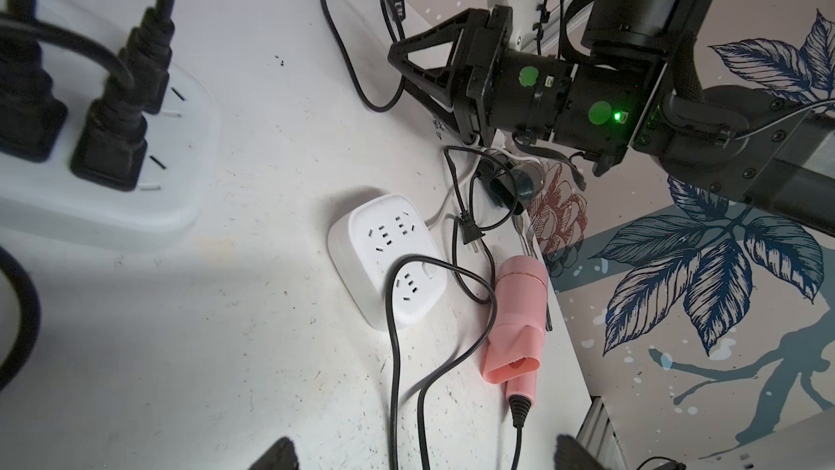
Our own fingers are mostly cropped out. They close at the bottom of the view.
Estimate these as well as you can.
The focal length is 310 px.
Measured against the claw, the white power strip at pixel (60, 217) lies left.
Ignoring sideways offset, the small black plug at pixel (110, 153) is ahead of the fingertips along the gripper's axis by six centimetres.
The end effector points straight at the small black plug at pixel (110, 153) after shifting twelve centimetres left and seven centimetres up.
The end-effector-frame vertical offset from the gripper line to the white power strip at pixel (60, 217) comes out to five centimetres up.
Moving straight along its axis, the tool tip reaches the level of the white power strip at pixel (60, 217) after five centimetres.
